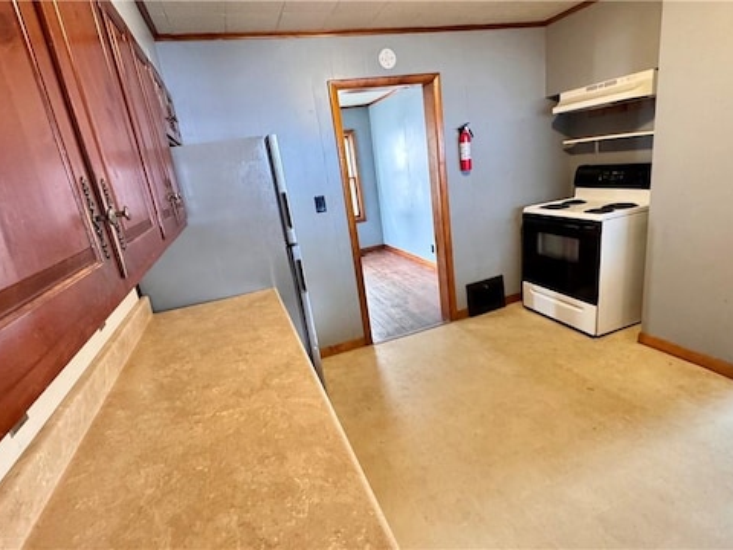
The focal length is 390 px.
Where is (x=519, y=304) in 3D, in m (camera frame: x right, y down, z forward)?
(1.43, 0.28, 3.63)

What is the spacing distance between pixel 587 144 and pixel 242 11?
2.78 meters

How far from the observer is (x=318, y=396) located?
1.05m

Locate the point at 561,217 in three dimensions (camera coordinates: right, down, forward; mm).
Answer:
(1460, -429, 2927)

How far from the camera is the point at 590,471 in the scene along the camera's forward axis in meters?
1.74

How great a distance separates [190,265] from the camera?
197 cm

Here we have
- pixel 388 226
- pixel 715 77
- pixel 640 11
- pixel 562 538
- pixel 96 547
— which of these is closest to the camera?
pixel 96 547

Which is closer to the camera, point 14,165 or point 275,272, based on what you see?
point 14,165

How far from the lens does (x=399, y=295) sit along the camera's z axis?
444 centimetres

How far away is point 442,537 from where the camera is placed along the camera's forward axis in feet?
5.06

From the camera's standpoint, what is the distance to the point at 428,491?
1.76 metres

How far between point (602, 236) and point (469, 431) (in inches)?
62.7

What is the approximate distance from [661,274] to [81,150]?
9.75ft

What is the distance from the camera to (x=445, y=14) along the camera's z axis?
8.71 feet

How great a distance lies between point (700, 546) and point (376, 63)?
3099 millimetres

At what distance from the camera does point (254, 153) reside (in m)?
2.00

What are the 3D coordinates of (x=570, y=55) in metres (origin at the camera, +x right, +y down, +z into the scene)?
(1.57, -1.68, 3.00)

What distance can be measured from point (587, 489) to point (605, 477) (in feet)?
0.39

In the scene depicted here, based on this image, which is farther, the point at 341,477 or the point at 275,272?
the point at 275,272

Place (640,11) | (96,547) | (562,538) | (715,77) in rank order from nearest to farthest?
1. (96,547)
2. (562,538)
3. (715,77)
4. (640,11)

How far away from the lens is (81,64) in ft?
2.54

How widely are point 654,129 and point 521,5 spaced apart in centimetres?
120

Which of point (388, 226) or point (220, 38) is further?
point (388, 226)
